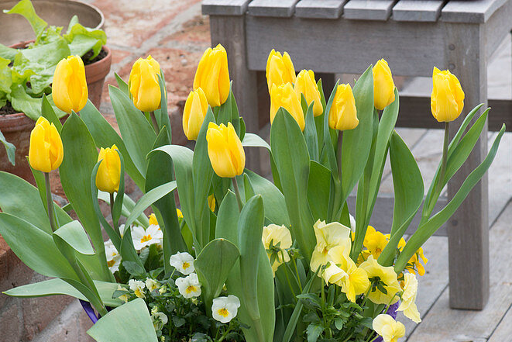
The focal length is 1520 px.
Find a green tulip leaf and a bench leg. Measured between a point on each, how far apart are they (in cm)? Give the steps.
Green tulip leaf: at (128, 336), depth ~ 173.3 cm
Bench leg: at (477, 201), depth ~ 246.8 cm
Gap across the image ~ 53.6 cm
Depth gap = 246.8 - 173.3 = 73.5 cm
Distance = sqrt(gap across the image**2 + depth gap**2) = sqrt(53.6**2 + 73.5**2) = 91.0 cm
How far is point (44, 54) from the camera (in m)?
2.191
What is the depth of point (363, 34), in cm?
238.3
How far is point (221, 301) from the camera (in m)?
1.787
